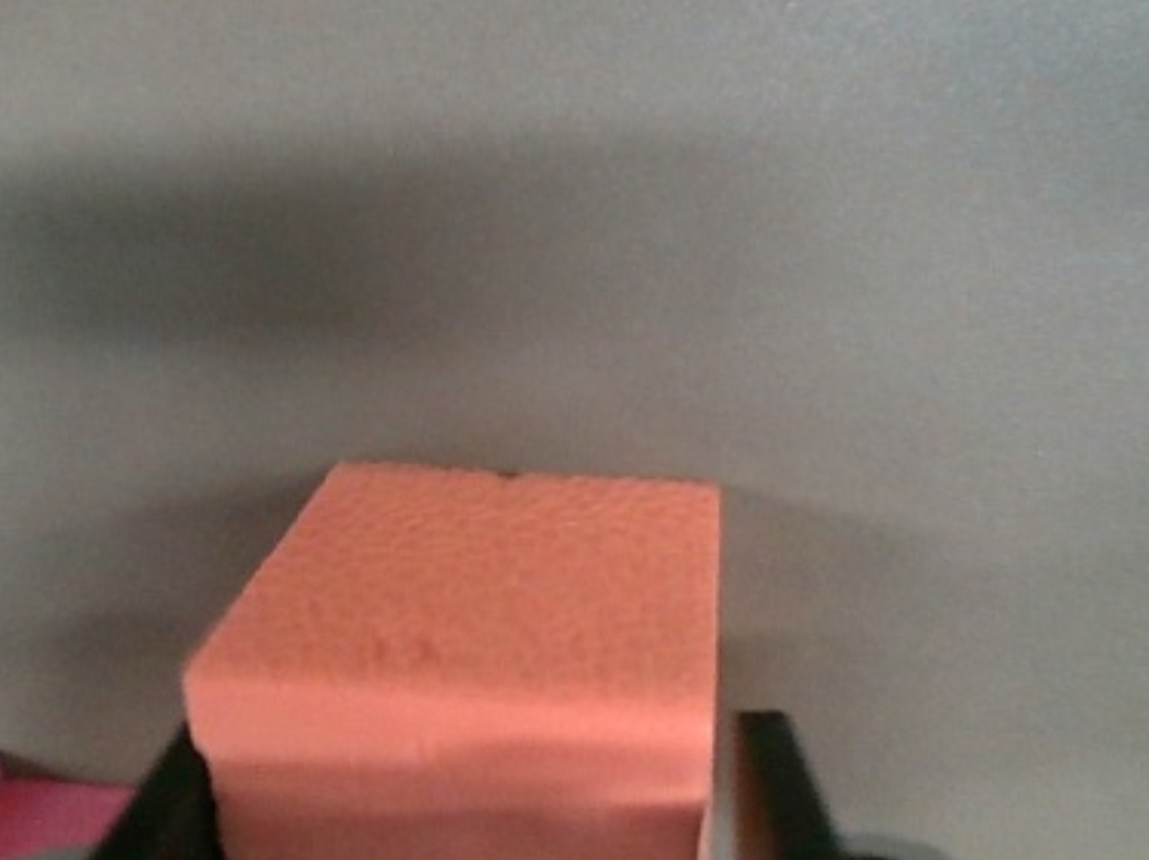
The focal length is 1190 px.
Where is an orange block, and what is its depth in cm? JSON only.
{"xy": [453, 698], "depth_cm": 12.6}
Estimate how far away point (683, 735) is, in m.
0.124
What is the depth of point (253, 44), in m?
0.168
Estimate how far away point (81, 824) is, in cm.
19.7
